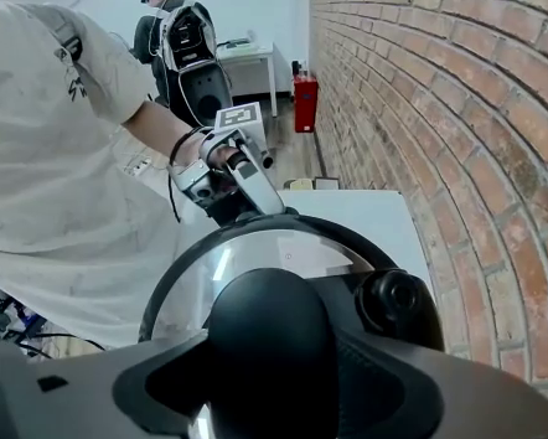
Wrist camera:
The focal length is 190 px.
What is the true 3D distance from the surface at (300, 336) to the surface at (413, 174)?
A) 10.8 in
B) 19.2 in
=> B) 19.2 in
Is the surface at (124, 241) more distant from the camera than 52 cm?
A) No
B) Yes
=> A) No
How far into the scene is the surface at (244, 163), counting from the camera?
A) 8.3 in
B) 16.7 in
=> A) 8.3 in
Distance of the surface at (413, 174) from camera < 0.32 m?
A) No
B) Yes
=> A) No
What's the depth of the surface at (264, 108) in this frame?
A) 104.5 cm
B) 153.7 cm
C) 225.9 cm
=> C) 225.9 cm
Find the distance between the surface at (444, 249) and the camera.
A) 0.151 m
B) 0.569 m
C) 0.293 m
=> C) 0.293 m
